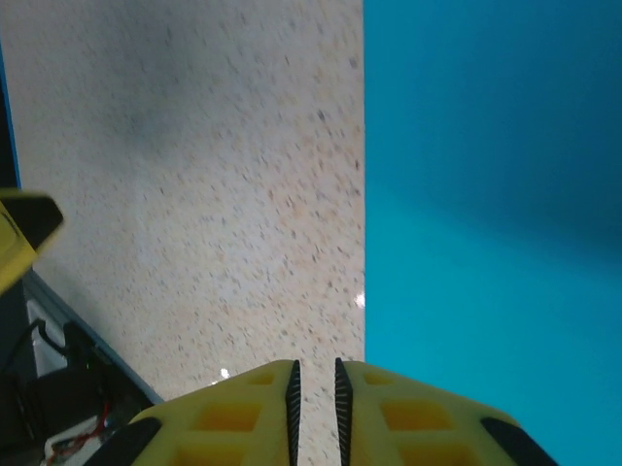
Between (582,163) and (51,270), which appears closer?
(582,163)

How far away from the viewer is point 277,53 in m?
0.18

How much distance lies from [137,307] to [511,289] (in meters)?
0.31

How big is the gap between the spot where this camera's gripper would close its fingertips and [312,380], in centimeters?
12.3

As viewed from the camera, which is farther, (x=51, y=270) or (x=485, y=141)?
(x=51, y=270)

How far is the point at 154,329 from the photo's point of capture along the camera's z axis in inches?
12.90

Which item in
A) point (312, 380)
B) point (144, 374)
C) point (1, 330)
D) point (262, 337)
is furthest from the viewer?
point (1, 330)

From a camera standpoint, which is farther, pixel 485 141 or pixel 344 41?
pixel 344 41

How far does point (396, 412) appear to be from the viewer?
0.230 feet

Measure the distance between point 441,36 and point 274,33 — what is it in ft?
0.28

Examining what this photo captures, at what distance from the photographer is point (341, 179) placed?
0.565ft

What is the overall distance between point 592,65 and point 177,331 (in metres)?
0.30

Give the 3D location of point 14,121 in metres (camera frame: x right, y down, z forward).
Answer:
(-0.394, -0.152, 0.497)

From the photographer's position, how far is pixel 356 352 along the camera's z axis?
18.5cm

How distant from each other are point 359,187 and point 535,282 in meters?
0.08

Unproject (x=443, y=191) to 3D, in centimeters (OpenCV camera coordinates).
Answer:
(4.9, -1.7, 14.3)

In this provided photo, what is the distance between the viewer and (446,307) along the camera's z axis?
0.15 meters

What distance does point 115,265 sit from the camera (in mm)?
360

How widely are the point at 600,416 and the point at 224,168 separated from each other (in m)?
0.20

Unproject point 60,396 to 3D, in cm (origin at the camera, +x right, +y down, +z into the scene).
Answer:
(-24.8, 15.7, 37.0)

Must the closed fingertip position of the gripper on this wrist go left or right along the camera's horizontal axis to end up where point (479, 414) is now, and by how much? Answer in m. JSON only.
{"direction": "right", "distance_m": 0.027}

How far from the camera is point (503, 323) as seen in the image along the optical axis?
137mm

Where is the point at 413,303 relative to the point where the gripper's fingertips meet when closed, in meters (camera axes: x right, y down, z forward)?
(0.041, -0.007, 0.066)

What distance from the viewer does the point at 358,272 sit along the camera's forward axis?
17.5 centimetres

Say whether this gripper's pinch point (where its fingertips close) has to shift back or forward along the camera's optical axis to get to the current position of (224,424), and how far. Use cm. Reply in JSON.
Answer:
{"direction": "back", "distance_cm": 2.2}

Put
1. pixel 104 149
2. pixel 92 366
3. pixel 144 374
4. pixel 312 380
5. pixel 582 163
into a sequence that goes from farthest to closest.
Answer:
1. pixel 92 366
2. pixel 144 374
3. pixel 104 149
4. pixel 312 380
5. pixel 582 163

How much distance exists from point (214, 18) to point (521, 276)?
200mm
